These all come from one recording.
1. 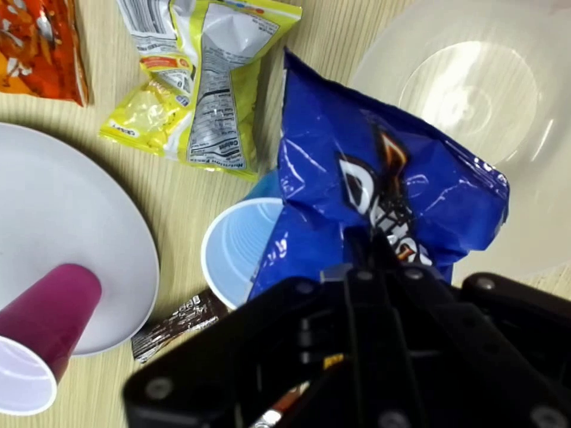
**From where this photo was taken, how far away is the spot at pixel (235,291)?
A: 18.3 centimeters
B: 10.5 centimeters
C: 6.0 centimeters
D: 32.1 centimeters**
D: 32.1 centimeters

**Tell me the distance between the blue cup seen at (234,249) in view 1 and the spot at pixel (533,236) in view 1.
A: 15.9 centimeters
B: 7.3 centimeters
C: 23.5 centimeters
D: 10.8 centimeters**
C: 23.5 centimeters

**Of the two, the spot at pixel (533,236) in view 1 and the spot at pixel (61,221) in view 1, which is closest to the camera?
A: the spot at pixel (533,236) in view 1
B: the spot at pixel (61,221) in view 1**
A: the spot at pixel (533,236) in view 1

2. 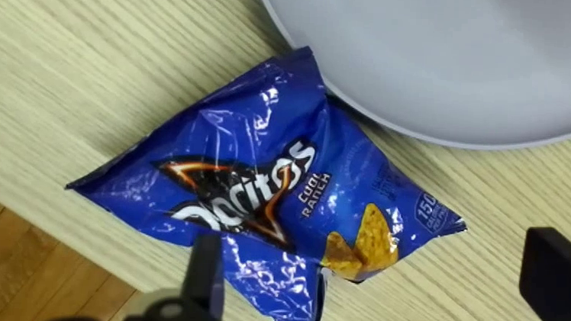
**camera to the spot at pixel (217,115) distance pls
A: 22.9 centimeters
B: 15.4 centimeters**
A: 22.9 centimeters

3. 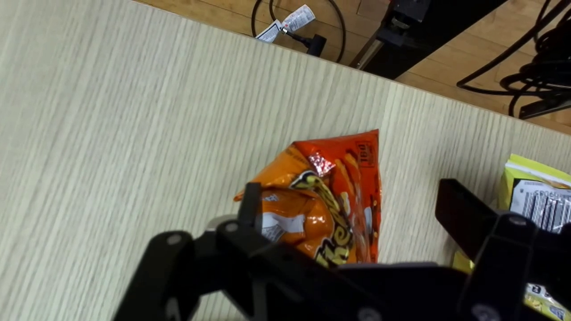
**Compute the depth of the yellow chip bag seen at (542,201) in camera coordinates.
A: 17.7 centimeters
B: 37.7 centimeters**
A: 17.7 centimeters

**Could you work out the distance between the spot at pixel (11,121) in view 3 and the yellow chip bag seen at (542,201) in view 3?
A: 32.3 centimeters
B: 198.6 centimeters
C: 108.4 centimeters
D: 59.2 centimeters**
A: 32.3 centimeters

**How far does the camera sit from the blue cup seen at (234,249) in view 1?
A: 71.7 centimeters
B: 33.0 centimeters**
B: 33.0 centimeters

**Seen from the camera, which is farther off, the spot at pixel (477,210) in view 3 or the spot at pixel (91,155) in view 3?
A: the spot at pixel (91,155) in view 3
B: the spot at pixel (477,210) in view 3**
A: the spot at pixel (91,155) in view 3

